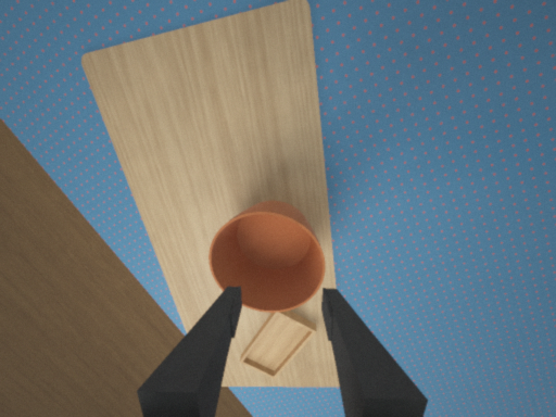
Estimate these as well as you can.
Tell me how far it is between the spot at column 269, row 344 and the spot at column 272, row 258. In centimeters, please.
14 centimetres
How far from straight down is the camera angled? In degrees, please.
21°
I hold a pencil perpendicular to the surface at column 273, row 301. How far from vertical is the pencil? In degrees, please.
82°
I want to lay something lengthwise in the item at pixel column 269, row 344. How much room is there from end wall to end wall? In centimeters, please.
10 centimetres
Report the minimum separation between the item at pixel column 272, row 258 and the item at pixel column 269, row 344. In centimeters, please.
5 centimetres
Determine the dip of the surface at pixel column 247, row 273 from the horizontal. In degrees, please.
79°
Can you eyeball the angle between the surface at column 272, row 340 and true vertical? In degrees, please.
90°
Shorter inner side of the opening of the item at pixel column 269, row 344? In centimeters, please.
5 centimetres
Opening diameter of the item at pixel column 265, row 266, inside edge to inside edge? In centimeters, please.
10 centimetres
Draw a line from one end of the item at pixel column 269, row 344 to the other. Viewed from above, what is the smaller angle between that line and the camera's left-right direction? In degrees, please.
61°
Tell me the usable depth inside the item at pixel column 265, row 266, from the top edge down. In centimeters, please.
5 centimetres
